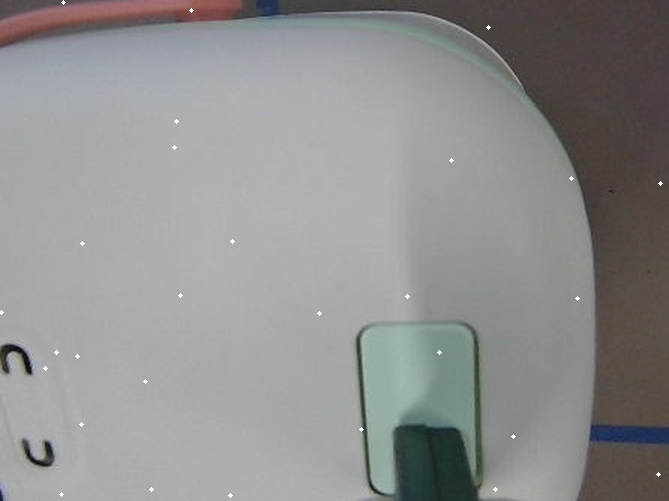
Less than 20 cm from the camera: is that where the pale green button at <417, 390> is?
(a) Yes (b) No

a

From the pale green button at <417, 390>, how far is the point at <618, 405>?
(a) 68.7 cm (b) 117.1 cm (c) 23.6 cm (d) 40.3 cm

c

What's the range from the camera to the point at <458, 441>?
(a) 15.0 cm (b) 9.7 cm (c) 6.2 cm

a

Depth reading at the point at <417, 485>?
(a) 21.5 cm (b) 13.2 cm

b

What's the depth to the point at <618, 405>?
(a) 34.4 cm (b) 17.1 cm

a

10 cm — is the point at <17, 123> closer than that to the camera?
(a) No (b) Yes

a

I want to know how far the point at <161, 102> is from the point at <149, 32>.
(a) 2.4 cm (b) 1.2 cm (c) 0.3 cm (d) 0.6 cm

a

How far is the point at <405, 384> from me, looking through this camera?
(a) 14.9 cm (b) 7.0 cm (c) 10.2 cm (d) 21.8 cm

a

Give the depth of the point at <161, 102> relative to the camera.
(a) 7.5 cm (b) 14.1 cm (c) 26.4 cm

b

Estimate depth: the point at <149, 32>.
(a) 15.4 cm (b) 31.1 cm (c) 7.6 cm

a

